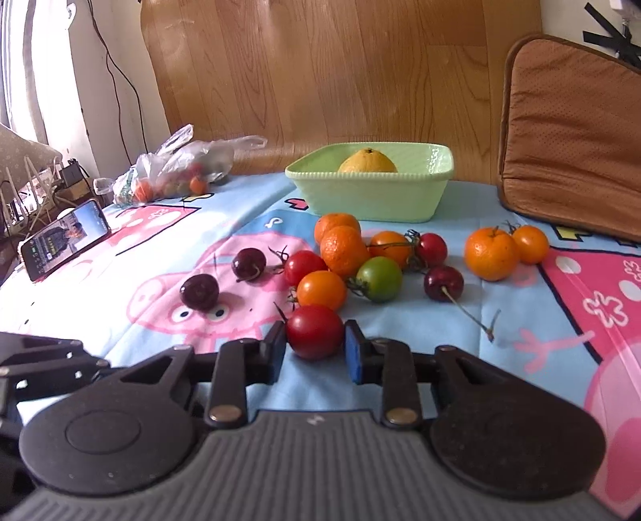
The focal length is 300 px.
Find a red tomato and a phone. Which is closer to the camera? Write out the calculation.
Red tomato: pixel (315, 331), depth ≈ 12.1 cm
Phone: pixel (64, 239), depth ≈ 31.1 cm
Depths: 12.1 < 31.1
Answer: red tomato
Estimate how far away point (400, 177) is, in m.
0.223
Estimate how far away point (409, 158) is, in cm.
35.1
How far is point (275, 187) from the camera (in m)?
0.387
